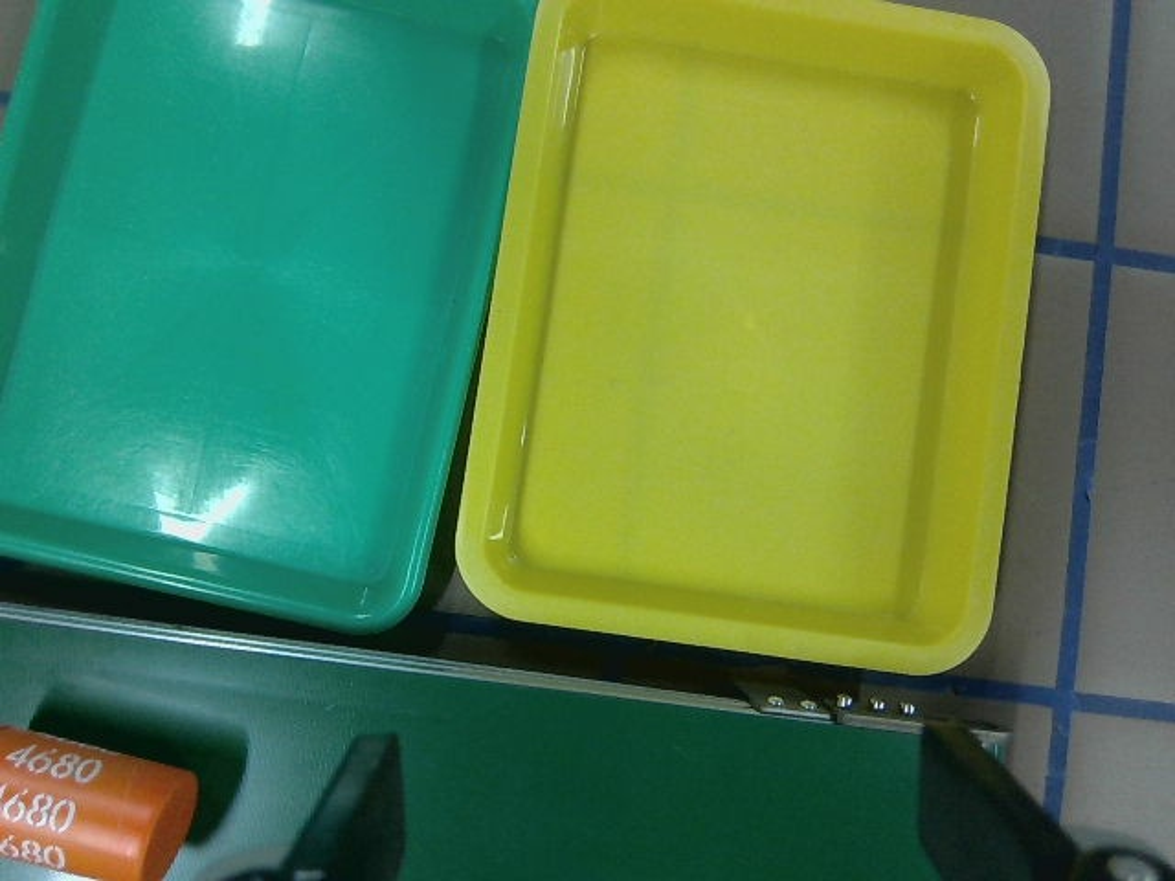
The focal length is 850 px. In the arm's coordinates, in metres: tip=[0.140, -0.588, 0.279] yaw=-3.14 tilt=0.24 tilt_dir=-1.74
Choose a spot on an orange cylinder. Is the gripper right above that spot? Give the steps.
Orange cylinder: at (92, 812)
Spot straight below the gripper: (598, 624)
Error right in the picture ≈ -0.206 m
Error up in the picture ≈ -0.065 m
Picture right, in the arm's axes = (cos(yaw), sin(yaw)) = (cos(-3.14), sin(-3.14)) = (-1.000, -0.002)
Picture up, in the arm's axes = (-sin(yaw), cos(yaw)) = (0.002, -1.000)
Move = error right × picture right + error up × picture up = -0.206 × (-1.000, -0.002) + (-0.065) × (0.002, -1.000) = (0.206, 0.065) m
Target = tip + move = (0.140, -0.588) + (0.206, 0.065) = (0.346, -0.523) m
Distance to move = √(0.206² + 0.065²) = 0.216 m
Lined up (within 0.02 m)? 0.216 ≥ 0.02, so no
